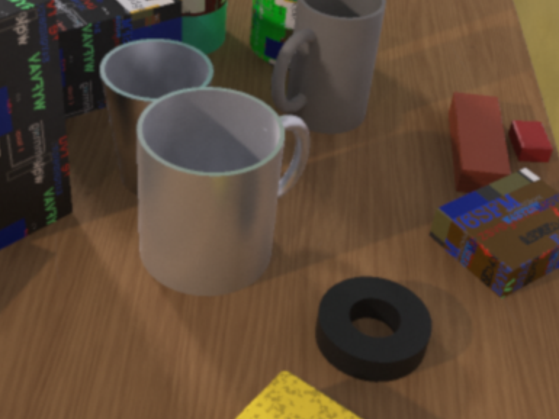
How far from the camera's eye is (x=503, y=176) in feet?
2.218

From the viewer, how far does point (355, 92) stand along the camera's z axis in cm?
71.0

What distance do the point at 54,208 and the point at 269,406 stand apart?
0.736 feet

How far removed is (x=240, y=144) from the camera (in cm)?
61.0

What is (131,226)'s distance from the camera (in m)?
0.631

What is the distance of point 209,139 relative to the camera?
2.010ft

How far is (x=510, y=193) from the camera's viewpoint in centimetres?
65.0

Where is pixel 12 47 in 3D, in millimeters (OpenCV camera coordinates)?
(-154, -94, 521)

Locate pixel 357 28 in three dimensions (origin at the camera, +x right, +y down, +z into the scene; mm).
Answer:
(57, -132, 669)

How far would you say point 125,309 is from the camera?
0.574m

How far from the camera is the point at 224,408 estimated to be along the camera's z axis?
0.525 metres
